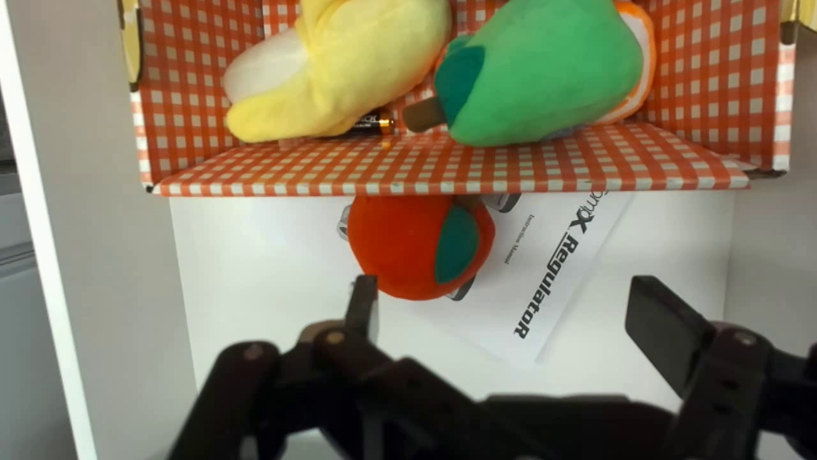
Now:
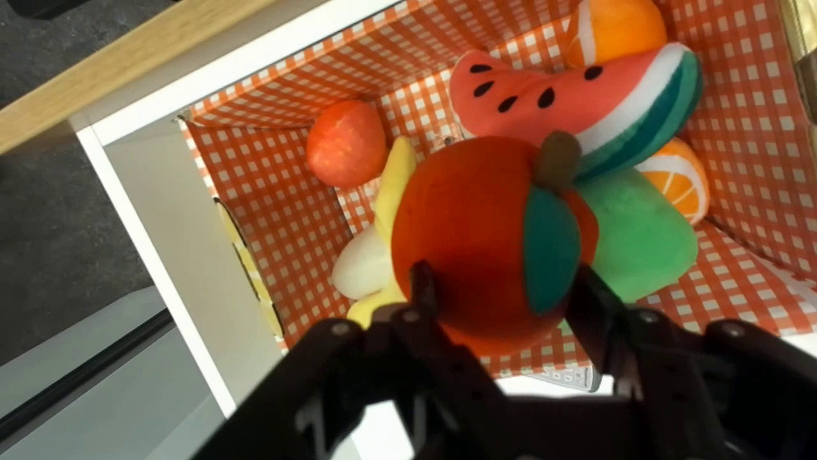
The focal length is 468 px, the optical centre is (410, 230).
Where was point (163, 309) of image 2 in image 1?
[8, 167]
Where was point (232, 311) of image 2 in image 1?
[69, 46]
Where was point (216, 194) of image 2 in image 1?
out of view
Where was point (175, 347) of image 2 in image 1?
[0, 181]
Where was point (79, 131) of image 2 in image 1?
out of view
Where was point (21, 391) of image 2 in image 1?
out of view
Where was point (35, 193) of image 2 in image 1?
out of view
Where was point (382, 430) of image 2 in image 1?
[221, 286]
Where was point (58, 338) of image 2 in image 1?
out of view
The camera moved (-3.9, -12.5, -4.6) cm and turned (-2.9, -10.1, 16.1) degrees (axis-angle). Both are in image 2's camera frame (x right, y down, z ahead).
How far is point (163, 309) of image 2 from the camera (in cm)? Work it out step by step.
Same point in image 1: (8, 167)
Lens distortion: small
Corrected for the turn = (8, 167) rotated by (2.9, 10.1, -16.1) degrees = (128, 242)
Shift in y = 242 − 309 = -67 px
Pixels from centre = 242 − 230 = 12 px
Depth = (focal length × move down − pixels from centre × move ahead) / shift = (468 × (-12.5) − 12 × (-4.6)) / (-67) = (-5850 − (-55.2)) / (-67) = -5794.8 / (-67) = 86.5 cm
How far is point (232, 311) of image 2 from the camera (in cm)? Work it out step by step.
Same point in image 1: (69, 46)
Lens distortion: small
Corrected for the turn = (69, 46) rotated by (2.9, 10.1, -16.1) degrees = (142, 122)
Shift in y = 122 − 311 = -189 px
Pixels from centre = 122 − 230 = -108 px
Depth = (focal length × move down − pixels from centre × move ahead) / shift = (468 × (-12.5) − (-108) × (-4.6)) / (-189) = (-5850 − 496.8) / (-189) = -6346.8 / (-189) = 33.6 cm
